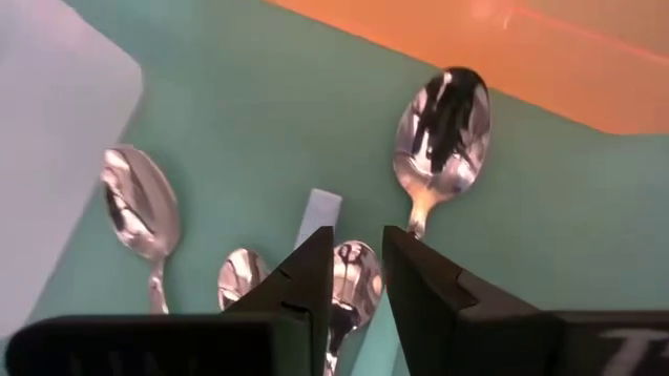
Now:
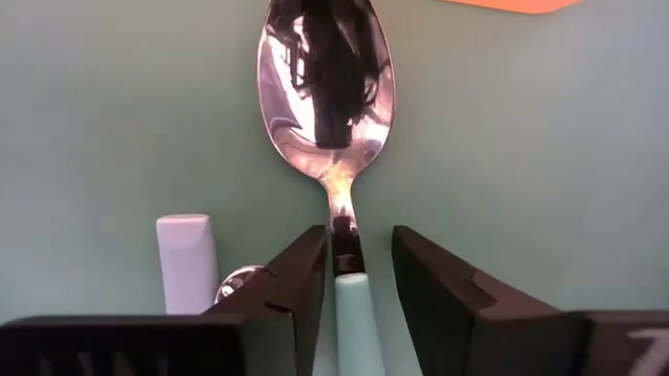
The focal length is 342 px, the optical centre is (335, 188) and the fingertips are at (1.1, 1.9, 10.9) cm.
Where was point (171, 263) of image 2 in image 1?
[311, 216]
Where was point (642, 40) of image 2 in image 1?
out of view
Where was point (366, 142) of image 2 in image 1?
[455, 176]
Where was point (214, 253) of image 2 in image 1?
[335, 224]
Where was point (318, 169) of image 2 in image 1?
[416, 189]
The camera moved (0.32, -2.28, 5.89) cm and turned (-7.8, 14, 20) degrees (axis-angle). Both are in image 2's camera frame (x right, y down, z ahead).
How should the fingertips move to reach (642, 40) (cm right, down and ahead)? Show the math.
Match in image 1: out of view, so can't triangulate
Depth by eye ≈ 10.2 cm
Right of the camera ≈ 9.3 cm
Down from the camera ≈ -4.5 cm
From the fingertips = (right, down, depth) − fingertips = (9.3, -4.5, 10.2) − (1.1, 1.9, 10.9) = (8.2, -6.4, -0.7) cm
Is that point where the fingertips would close? no
